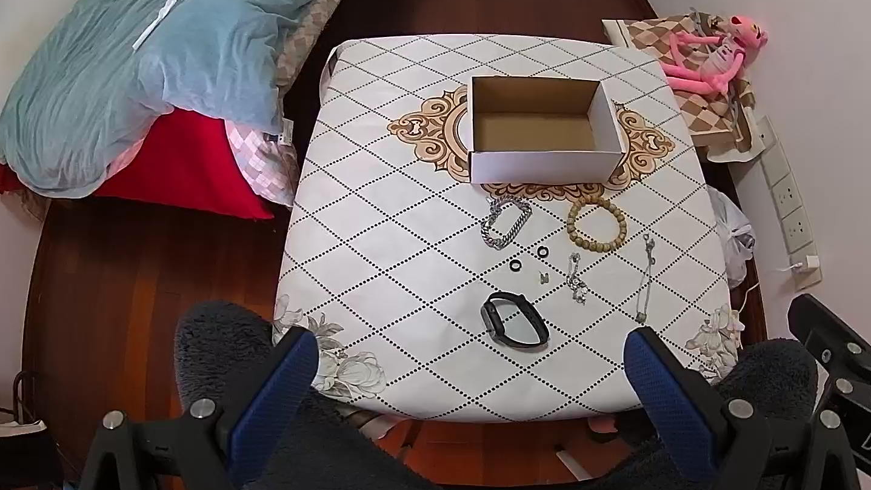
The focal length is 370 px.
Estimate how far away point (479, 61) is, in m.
0.545
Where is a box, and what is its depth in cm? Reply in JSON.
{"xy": [534, 130], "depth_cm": 48.5}
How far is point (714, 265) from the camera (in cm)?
40.4
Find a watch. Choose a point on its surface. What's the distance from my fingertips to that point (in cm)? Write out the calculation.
Where the fingertips would meet: at (468, 316), depth ≈ 13.1 cm
Watch: at (490, 316), depth ≈ 35.8 cm
Forward = object depth − fingertip depth = 35.8 − 13.1 = 22.7 cm
Right of the fingertips ≈ 2.1 cm
Down from the fingertips ≈ 6.0 cm
Distance = √(forward² + right² + down²) = √(22.7² + 2.1² + 6.0²) = 23.6 cm
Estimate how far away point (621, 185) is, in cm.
45.4
